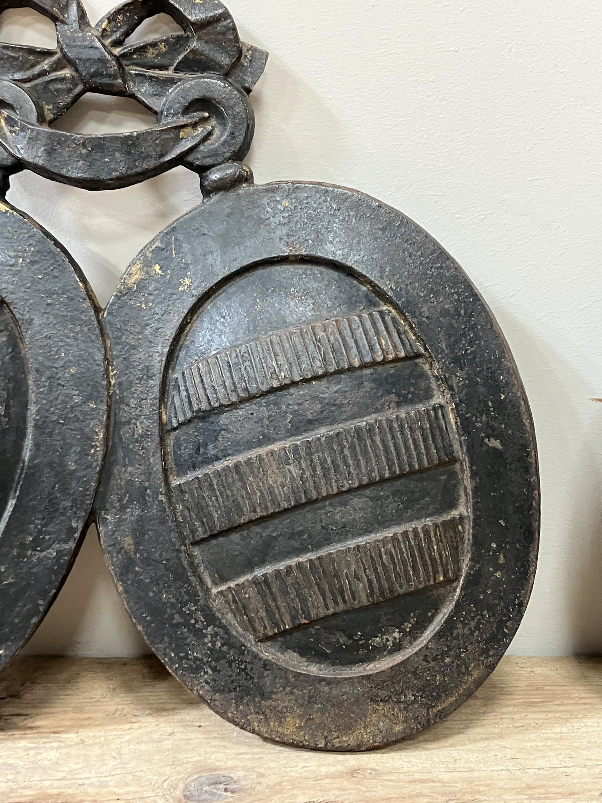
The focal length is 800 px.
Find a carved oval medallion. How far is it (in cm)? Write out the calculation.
Position in the image: (315, 465)
Endpoints: (263, 188), (371, 746)
Size in pixels = sqrt((371 - 263)^2 + (746 - 188)^2) = 568 px
Actual size ≈ 39.0 cm
Distance = focal length * actual size / size in pixels = 800 * 39.0 / 568 = 54.9 cm
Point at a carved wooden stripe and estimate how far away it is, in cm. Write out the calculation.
Position in the image: (314, 469)
Endpoints: (176, 510), (453, 428)
Size in pixels = sqrt((453 - 176)^2 + (510 - 428)^2) = 289 px
Actual size ≈ 19.5 cm
Distance = focal length * actual size / size in pixels = 800 * 19.5 / 289 = 54.0 cm
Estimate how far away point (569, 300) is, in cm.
63.6
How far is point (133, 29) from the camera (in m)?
0.588
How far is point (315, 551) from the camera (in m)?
0.540
